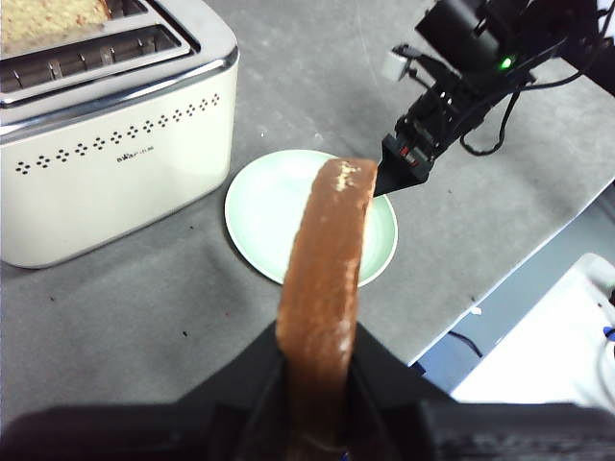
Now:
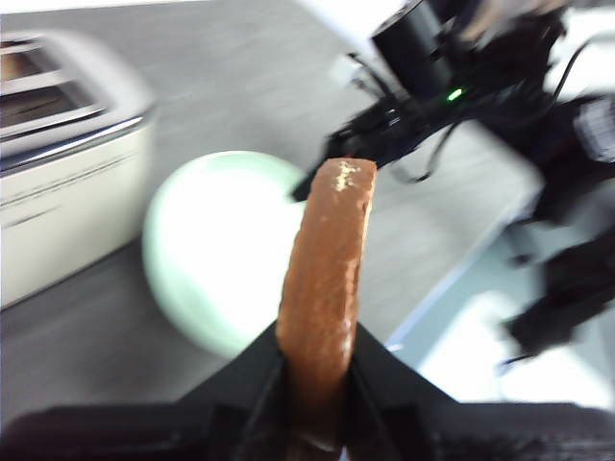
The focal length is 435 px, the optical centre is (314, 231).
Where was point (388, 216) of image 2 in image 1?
[480, 168]
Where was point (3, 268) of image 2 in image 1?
[106, 205]
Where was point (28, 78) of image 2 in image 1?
[122, 22]
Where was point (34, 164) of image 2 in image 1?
[129, 103]
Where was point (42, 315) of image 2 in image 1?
[141, 252]
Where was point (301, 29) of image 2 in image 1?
out of view
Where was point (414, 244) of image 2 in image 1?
[509, 198]
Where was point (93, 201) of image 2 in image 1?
[183, 143]
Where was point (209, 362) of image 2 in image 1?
hidden
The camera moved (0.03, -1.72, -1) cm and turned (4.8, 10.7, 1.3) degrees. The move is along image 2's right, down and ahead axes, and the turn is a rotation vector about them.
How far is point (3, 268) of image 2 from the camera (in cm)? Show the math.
Same point in image 1: (106, 205)
Lens distortion: small
Corrected for the turn = (106, 205) rotated by (-4.8, -10.7, -1.3) degrees = (-5, 247)
Parallax in y = 247 − 268 = -21 px
Pixels from centre = 247 − 231 = 16 px
Depth = (focal length × move down − pixels from centre × move ahead) ÷ parallax = (435 × (-1.72) − 16 × (-1)) ÷ (-21) = (-748.2 − (-16)) ÷ (-21) = -732.2 ÷ (-21) = 34.9 cm
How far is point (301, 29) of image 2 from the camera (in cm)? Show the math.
Same point in image 1: out of view, so can't triangulate
Depth ≈ 101.7 cm
